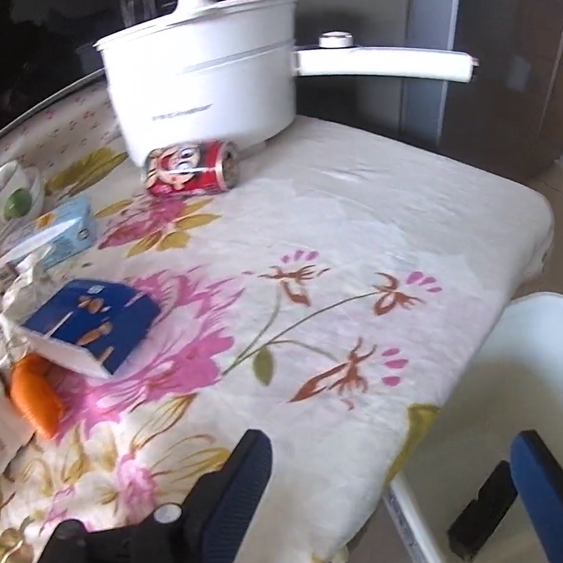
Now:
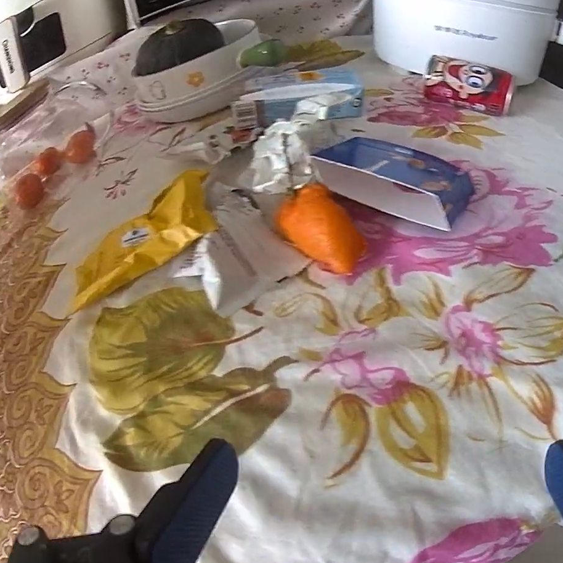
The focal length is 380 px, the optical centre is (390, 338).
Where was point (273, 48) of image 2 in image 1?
[18, 199]
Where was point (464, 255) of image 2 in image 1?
[133, 396]
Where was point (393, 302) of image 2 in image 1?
[84, 457]
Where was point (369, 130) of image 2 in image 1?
[94, 261]
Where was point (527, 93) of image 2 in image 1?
[277, 145]
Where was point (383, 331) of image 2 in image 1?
[78, 488]
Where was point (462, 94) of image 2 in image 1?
[177, 185]
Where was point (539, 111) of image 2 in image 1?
[282, 164]
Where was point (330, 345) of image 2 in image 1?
[49, 506]
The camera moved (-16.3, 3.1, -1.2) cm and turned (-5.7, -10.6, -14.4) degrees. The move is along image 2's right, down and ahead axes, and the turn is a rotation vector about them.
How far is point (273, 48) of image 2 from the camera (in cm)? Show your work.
In image 1: (18, 199)
Lens distortion: too large to triangulate
Depth ≈ 26.4 cm
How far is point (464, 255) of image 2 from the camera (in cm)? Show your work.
In image 1: (133, 396)
Lens distortion: too large to triangulate
Depth ≈ 22.6 cm
